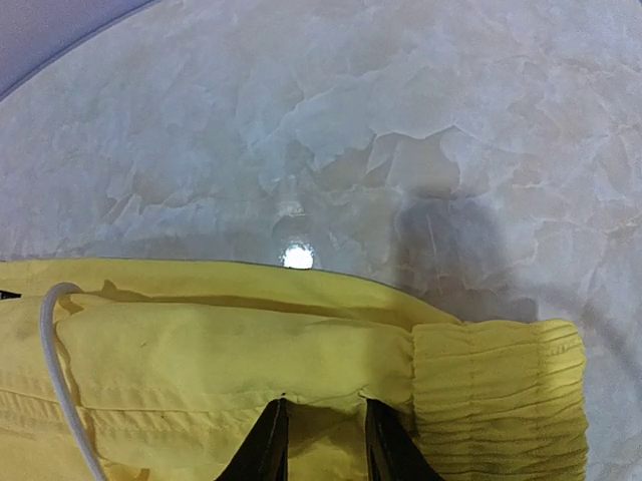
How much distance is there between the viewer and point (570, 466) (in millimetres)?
71

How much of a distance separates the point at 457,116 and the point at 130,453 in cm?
18.2

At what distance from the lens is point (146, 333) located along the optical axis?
0.328 ft

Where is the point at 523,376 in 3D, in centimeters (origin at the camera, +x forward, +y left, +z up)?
(8.1, -5.7, -3.9)

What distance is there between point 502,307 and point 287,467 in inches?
3.84

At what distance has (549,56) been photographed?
0.122 m

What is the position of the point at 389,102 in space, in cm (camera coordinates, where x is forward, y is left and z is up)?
(13.0, -2.7, 5.6)

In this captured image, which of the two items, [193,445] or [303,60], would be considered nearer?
[193,445]

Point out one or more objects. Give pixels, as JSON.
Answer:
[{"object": "loose cord", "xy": [60, 381]}]

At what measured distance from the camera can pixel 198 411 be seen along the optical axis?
95mm

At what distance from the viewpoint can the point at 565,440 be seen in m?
0.073

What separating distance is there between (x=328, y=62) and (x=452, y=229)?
0.286 ft

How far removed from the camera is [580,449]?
0.070 m

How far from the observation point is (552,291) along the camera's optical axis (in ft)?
0.387

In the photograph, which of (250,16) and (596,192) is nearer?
(596,192)

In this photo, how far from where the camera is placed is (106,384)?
0.315ft

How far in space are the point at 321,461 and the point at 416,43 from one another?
0.166 metres

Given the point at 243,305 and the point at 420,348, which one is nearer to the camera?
the point at 420,348
